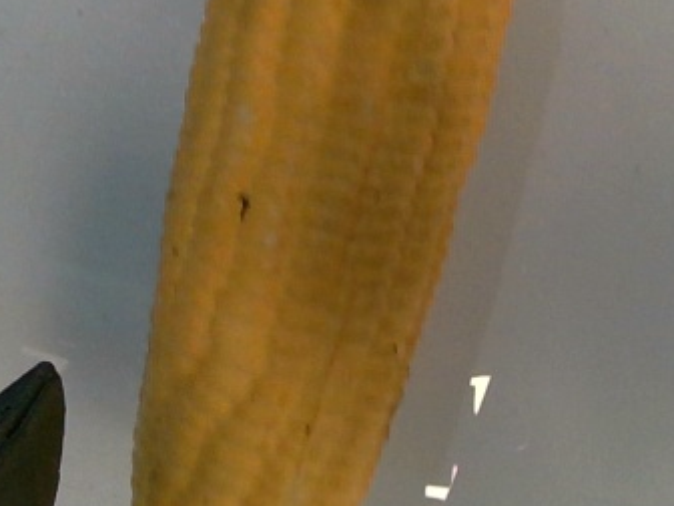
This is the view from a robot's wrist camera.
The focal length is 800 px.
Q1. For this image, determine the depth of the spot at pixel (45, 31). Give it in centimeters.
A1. about 17.0 cm

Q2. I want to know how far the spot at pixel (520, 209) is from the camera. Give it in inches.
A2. about 6.6 in

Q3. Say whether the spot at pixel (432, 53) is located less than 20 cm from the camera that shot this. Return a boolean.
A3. true

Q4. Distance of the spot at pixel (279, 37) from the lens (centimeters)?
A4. about 11.2 cm

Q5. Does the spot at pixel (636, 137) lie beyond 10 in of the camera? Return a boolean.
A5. false

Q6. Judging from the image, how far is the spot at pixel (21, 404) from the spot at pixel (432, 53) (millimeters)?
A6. about 70 mm

